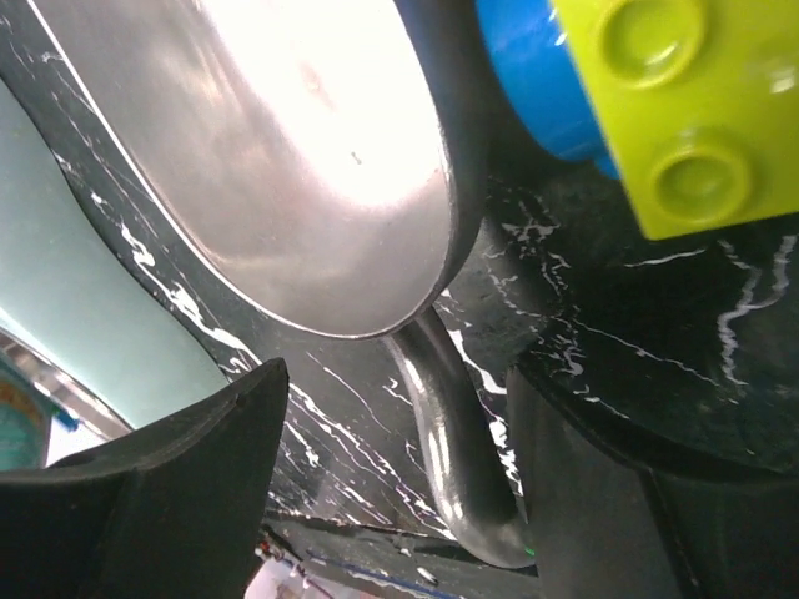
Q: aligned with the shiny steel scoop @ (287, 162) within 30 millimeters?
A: No.
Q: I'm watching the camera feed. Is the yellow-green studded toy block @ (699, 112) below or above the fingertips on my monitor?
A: In the photo, the yellow-green studded toy block @ (699, 112) is above the fingertips.
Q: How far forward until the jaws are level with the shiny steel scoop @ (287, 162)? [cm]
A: 1.7 centimeters in the pointing direction.
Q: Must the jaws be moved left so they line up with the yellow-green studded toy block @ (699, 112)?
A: No.
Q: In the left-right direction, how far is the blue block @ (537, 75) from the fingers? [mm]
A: Roughly 18 millimeters to the right for the blue block @ (537, 75).
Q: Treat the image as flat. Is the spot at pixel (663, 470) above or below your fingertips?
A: In the image, the spot at pixel (663, 470) is below the fingertips.
